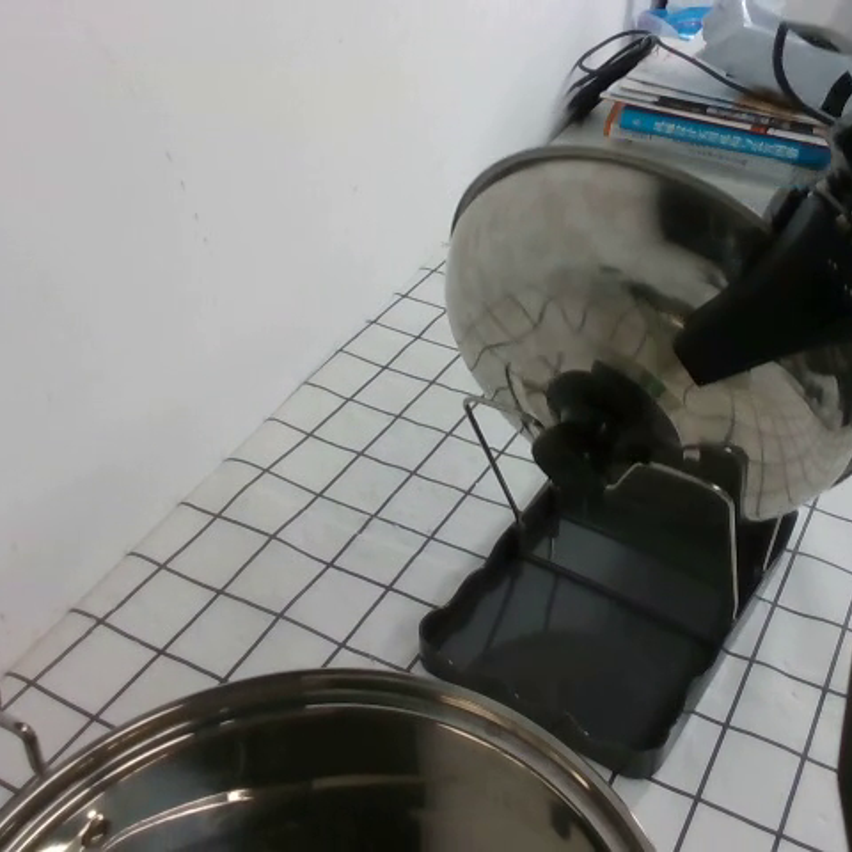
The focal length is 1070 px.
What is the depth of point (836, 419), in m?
0.436
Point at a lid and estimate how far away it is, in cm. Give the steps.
Position in the image: (586, 249)
Endpoints: (503, 161), (788, 511)
Size in pixels = √((788 − 503)² + (511 − 161)²) = 451 px
Physical size ≈ 19.9 cm
Depth = focal length × physical size ÷ size in pixels = 1070 × 19.9 ÷ 451 = 47.2 cm
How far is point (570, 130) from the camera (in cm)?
115.9
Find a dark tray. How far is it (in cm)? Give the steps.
Position in the image: (595, 620)
Endpoints: (505, 534), (717, 652)
Size in pixels = √((717 − 505)² + (652 − 534)²) = 243 px
Physical size ≈ 14.7 cm
Depth = focal length × physical size ÷ size in pixels = 1070 × 14.7 ÷ 243 = 64.7 cm
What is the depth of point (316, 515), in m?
0.685
